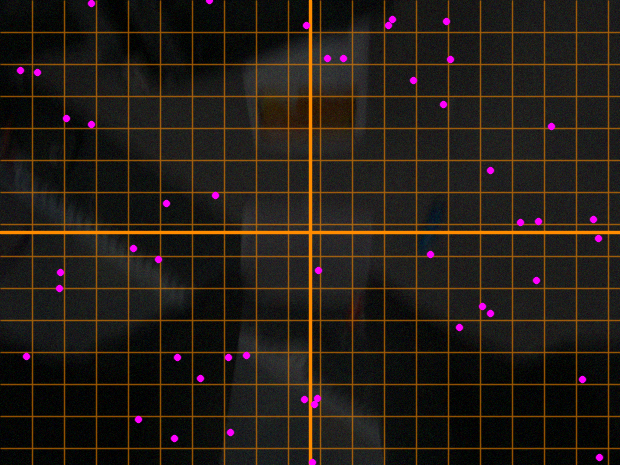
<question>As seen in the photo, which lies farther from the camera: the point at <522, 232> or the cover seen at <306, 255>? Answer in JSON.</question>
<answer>{"estimate": "point at <522, 232>"}</answer>
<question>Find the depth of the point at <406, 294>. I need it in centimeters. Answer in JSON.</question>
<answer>{"estimate_cm": 34.4}</answer>
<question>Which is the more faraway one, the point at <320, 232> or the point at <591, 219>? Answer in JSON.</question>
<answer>{"estimate": "point at <591, 219>"}</answer>
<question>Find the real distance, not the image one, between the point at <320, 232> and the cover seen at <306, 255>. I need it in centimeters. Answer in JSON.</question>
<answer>{"estimate_cm": 1.0}</answer>
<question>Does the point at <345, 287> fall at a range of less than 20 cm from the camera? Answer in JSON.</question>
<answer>{"estimate": true}</answer>
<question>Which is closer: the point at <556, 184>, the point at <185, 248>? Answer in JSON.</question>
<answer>{"estimate": "point at <556, 184>"}</answer>
